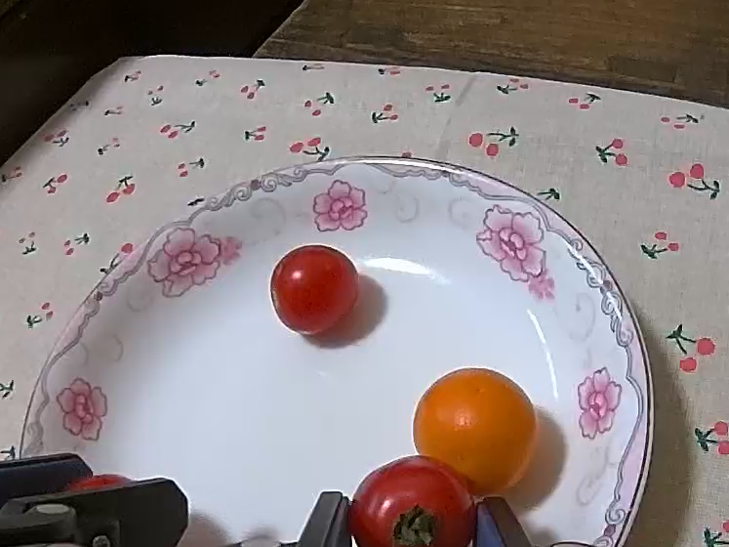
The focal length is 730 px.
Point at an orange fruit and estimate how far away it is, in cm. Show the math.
Position in the image: (474, 430)
Edges: (427, 388), (529, 464)
Size in pixels = sqrt((529 - 427)^2 + (464 - 388)^2) = 127 px
Actual size ≈ 3.3 cm
Depth = focal length * actual size / size in pixels = 730 * 3.3 / 127 = 19.0 cm
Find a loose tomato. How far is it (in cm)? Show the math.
Position in the image: (313, 291)
Edges: (315, 245), (315, 338)
Size in pixels = 338 - 245 = 93 px
Actual size ≈ 2.9 cm
Depth = focal length * actual size / size in pixels = 730 * 2.9 / 93 = 22.8 cm
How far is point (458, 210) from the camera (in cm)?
23.4
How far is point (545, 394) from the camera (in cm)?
20.6
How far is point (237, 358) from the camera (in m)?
0.239
